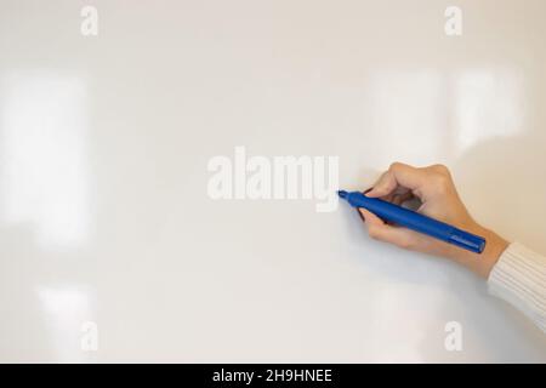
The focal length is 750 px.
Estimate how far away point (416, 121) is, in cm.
66.1
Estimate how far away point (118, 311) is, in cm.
65.5
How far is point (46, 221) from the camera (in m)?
0.652
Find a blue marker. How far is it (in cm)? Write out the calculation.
Position in the image: (415, 221)
Edges: (337, 192), (484, 246)
Apparent size = √((484 − 337)² + (246 − 192)²) = 157 px
Physical size ≈ 13.0 cm
Distance from the camera = focal length × physical size / apparent size = 750 × 13.0 / 157 = 62.1 cm
